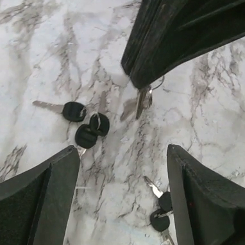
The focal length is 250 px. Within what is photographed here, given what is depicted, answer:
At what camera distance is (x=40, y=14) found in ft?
1.150

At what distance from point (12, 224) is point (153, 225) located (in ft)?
0.808

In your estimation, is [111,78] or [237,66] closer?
[111,78]

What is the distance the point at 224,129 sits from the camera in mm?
362

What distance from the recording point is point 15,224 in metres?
0.072

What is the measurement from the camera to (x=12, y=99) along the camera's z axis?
0.302m

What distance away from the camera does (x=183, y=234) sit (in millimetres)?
105

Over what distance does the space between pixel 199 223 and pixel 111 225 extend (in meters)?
0.219

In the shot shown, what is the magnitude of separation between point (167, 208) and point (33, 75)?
0.229 metres

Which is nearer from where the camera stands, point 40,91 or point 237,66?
point 40,91

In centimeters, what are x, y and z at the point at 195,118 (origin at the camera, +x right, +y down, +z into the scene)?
(10.4, -0.6, 35.6)

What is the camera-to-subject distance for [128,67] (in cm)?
13.7

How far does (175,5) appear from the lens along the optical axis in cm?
11.1

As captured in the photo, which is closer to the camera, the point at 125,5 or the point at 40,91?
the point at 40,91

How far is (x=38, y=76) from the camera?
1.049 ft

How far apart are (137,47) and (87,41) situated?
0.795 ft

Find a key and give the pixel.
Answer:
[144,99]

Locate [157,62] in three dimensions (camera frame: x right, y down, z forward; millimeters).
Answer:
(19, -32, 134)
